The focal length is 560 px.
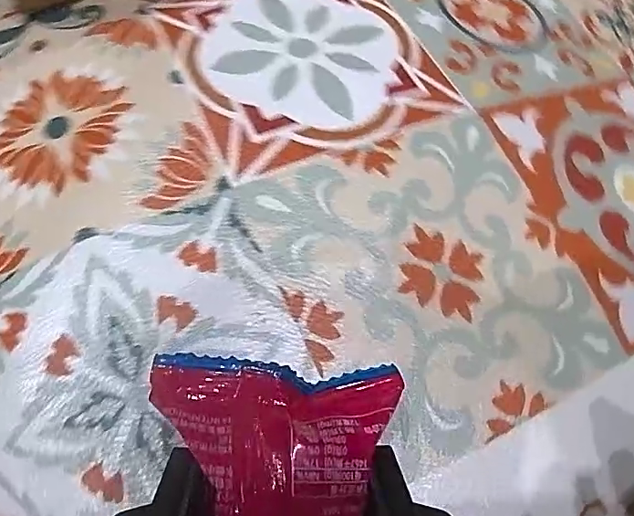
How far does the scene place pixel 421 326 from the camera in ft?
0.509

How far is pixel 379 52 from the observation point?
0.203 metres

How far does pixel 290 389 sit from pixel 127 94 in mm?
127

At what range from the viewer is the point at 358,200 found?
0.563 feet

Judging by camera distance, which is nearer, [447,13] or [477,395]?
[477,395]

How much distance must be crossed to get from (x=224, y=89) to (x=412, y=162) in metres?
0.069

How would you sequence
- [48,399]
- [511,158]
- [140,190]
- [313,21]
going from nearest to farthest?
[48,399] → [140,190] → [511,158] → [313,21]

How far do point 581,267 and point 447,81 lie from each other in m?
0.083

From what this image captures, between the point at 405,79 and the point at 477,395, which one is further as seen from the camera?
the point at 405,79

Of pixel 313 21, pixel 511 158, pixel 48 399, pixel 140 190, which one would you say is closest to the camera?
pixel 48 399

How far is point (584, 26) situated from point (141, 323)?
9.27 inches

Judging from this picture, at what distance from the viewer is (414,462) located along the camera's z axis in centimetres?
13.8

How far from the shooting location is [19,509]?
122mm

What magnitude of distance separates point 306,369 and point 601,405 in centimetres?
9.0

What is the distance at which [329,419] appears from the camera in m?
0.106

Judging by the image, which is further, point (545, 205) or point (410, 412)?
point (545, 205)

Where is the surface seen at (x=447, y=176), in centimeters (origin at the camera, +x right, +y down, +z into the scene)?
(4.3, -2.7, 17.9)

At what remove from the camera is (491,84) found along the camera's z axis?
0.202 metres

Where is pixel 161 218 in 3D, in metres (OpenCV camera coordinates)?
(-0.046, -0.012, 0.163)

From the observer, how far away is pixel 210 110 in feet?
0.600

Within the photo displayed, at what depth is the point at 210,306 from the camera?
152 millimetres

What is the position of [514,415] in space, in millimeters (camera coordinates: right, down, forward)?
(56, 43, 146)

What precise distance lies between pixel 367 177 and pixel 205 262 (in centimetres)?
5.7
